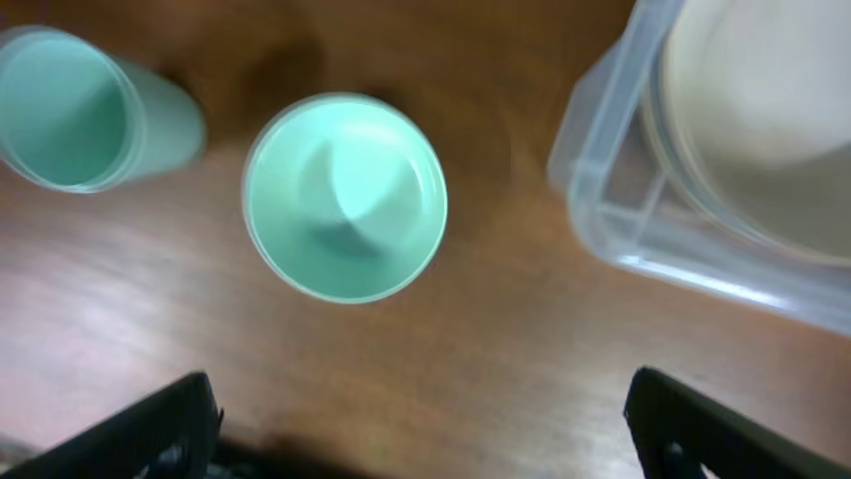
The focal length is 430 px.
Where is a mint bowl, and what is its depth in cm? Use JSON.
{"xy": [347, 200], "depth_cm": 29.4}
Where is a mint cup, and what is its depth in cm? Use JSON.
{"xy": [80, 108], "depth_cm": 25.8}
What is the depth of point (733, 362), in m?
0.305
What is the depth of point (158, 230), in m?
0.306
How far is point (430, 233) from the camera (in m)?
0.270
